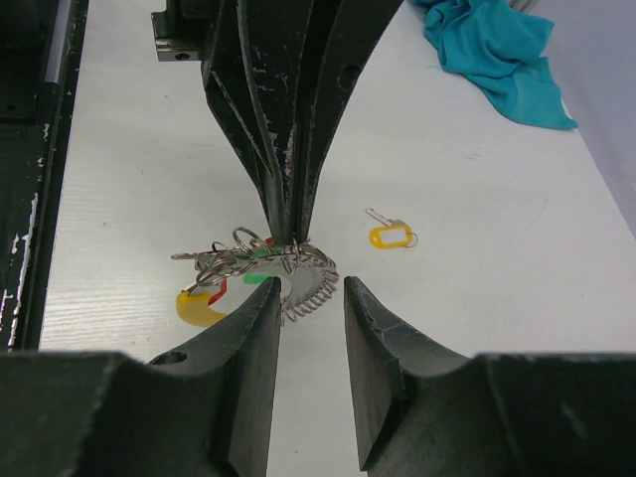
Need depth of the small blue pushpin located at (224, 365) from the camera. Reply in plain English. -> I can't spot any small blue pushpin.
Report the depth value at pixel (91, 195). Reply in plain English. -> The camera is separated from pixel (91, 195) by 12.4 inches.
